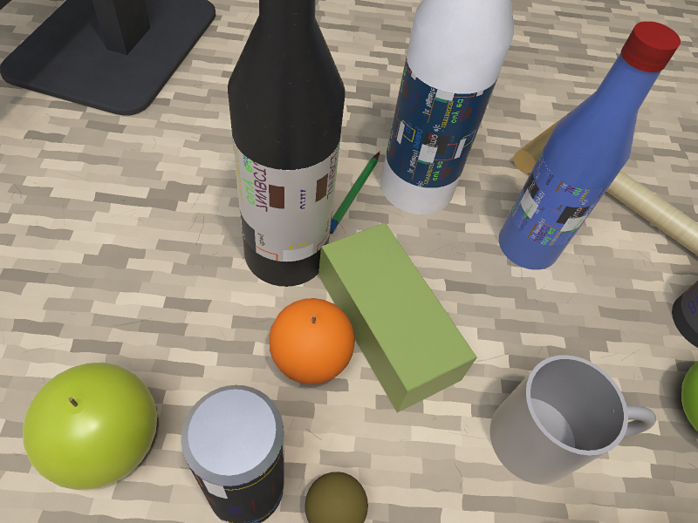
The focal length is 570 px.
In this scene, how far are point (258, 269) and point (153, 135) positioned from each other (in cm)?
20.9

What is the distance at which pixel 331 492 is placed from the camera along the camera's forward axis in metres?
0.37

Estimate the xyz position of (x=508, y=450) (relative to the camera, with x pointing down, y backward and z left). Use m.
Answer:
(0.138, -0.416, -0.117)

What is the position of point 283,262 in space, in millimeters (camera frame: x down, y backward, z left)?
(1, -471, 55)

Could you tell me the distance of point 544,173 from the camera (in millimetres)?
458

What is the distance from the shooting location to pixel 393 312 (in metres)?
0.44

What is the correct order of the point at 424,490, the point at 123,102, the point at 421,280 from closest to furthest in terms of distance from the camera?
the point at 424,490 → the point at 421,280 → the point at 123,102

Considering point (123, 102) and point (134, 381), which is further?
point (123, 102)

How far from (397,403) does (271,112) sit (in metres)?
0.24

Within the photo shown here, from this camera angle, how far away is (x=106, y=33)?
0.62 m

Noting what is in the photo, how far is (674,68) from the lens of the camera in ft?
2.43

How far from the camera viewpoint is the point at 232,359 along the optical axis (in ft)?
1.51

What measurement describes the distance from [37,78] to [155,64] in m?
0.12

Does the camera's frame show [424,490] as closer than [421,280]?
Yes

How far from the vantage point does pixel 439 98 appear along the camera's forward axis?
0.45 metres

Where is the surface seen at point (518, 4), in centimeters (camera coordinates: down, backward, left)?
(-35.7, -78.9, -23.6)

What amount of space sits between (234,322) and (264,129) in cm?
19.0

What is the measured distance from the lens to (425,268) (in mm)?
527

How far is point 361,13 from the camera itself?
0.74 meters

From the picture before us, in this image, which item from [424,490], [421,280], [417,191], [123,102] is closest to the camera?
[424,490]

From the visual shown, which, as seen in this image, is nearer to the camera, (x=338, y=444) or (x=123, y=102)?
(x=338, y=444)

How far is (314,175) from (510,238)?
0.22 m

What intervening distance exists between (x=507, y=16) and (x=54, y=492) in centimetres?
46.2
